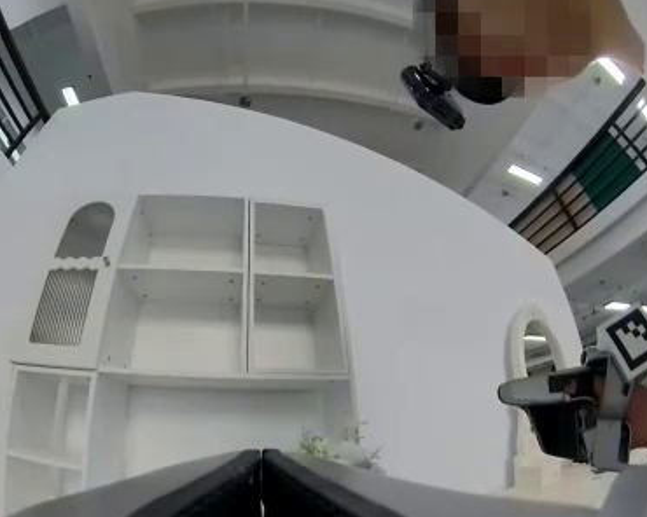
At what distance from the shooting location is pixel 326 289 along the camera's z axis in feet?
2.97

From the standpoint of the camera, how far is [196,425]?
27.17 inches

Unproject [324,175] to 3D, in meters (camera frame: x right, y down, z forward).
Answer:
(0.013, -0.468, 1.536)

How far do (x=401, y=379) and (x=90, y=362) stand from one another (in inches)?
41.73

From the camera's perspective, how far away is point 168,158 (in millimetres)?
1350

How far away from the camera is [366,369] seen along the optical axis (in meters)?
0.95

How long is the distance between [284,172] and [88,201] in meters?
0.98

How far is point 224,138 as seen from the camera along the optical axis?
1.55 m

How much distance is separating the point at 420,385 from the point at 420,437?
0.674 feet

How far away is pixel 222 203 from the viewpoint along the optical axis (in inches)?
36.93

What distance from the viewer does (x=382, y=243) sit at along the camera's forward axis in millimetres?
1339

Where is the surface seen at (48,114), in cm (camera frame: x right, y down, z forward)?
(-241.1, -160.0, 161.5)

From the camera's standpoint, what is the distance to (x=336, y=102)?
187.61 inches

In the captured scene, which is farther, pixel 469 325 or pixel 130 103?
pixel 130 103

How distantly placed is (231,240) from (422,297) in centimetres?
88.8

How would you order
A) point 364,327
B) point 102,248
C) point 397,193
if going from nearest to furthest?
point 102,248, point 364,327, point 397,193

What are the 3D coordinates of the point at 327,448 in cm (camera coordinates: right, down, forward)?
(2.2, 31.5, 37.7)

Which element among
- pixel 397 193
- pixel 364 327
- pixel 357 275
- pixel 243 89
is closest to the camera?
pixel 364 327

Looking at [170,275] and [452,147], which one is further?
[452,147]

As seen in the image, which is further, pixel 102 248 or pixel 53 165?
pixel 53 165

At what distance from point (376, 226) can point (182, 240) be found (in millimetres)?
934

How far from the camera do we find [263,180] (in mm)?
1384

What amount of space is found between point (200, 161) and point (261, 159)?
13.43 inches
